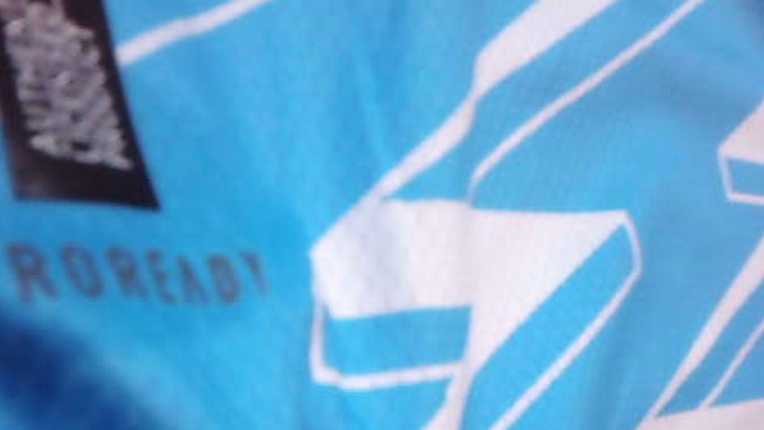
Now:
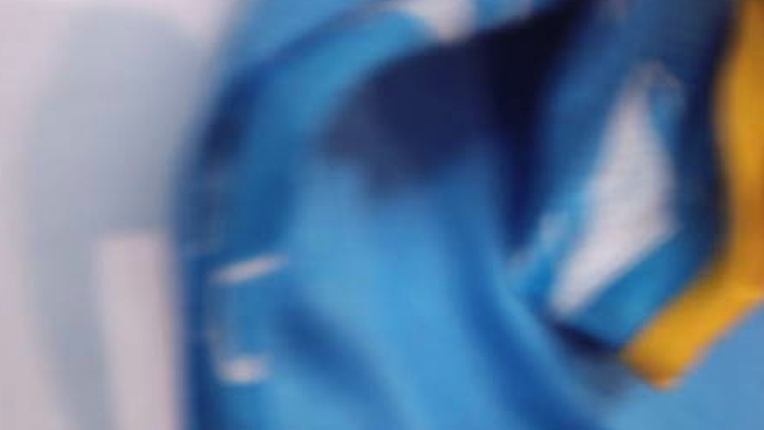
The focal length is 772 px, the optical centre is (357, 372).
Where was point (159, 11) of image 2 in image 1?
out of view
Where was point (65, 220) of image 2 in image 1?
out of view
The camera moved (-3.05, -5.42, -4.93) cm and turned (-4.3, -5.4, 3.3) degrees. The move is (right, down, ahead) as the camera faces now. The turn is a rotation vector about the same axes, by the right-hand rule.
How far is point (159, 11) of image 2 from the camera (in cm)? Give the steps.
Same point in image 1: out of view, so can't triangulate
Estimated depth ≈ 11.4 cm
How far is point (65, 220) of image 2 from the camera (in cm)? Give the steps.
Same point in image 1: out of view, so can't triangulate
Estimated depth ≈ 10.8 cm
